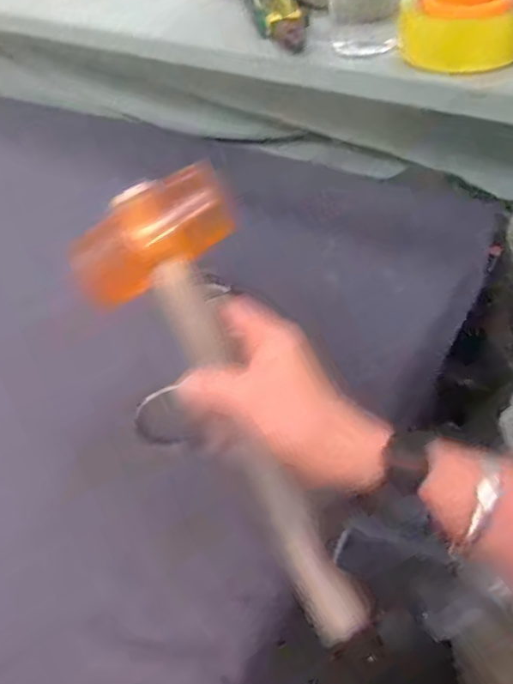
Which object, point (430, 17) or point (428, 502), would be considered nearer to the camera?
point (428, 502)

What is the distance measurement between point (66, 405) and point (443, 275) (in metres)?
0.415

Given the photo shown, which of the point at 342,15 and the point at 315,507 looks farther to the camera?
the point at 342,15

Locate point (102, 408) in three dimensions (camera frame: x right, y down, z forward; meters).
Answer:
(-0.155, 0.066, 0.642)

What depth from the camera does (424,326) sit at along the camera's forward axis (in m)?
0.672

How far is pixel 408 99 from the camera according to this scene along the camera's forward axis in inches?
22.71

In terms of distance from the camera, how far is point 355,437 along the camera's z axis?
14.65 inches

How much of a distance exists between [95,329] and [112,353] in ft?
0.096

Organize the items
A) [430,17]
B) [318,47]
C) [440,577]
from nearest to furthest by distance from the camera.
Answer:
[440,577] < [430,17] < [318,47]

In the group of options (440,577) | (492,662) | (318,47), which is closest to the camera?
(440,577)

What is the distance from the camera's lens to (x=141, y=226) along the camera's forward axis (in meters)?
0.401

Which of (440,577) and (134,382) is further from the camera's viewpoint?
(134,382)

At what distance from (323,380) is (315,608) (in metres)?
0.128

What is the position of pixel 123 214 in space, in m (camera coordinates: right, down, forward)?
(-0.086, -0.083, 0.406)

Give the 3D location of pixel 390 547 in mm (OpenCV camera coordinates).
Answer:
(75, 114, 360)

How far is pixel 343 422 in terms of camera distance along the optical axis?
376 mm

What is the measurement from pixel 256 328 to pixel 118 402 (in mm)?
289

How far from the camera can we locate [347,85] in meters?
0.613

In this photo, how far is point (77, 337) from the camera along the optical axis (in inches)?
25.26

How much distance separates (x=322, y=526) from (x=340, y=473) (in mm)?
32

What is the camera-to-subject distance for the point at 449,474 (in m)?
0.371

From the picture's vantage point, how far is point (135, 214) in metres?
0.404

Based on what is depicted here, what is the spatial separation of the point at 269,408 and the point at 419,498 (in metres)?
0.098
